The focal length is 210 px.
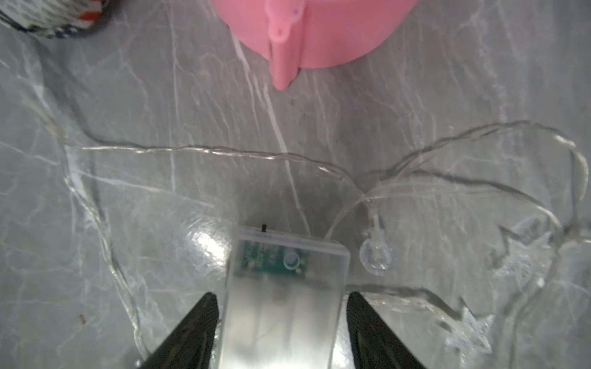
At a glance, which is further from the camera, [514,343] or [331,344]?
[514,343]

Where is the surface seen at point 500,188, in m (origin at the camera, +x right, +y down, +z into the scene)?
(0.108, 0.001, 0.103)

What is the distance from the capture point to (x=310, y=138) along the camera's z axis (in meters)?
0.100

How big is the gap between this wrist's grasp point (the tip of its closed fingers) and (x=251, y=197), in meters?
0.049

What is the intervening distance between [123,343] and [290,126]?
138mm

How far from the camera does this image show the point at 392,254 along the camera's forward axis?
0.347 feet

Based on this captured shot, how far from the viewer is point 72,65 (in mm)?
95

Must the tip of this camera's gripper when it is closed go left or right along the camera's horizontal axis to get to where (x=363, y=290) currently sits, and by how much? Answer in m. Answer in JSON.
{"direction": "right", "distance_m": 0.040}

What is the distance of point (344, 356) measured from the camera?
0.110 meters

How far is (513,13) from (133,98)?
0.594 feet

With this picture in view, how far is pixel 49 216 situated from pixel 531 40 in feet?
0.804

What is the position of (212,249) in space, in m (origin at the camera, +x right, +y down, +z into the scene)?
(-0.037, 0.030, 0.105)

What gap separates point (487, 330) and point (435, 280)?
0.040m

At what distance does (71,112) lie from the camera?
0.320ft

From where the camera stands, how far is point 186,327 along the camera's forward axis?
0.216 feet

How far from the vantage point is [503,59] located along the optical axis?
97mm

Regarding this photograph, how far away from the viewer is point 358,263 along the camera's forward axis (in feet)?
0.348

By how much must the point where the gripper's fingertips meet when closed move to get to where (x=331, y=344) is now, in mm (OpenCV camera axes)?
(20, 14, -5)

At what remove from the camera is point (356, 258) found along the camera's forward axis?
10.6 centimetres

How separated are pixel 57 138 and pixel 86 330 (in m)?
0.094

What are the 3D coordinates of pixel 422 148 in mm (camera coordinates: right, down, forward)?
(67, -17, 101)

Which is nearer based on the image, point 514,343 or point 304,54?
point 304,54

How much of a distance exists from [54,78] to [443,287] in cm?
21.4

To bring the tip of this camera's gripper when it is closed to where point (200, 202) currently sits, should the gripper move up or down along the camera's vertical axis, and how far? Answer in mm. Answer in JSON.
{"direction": "up", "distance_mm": 43}
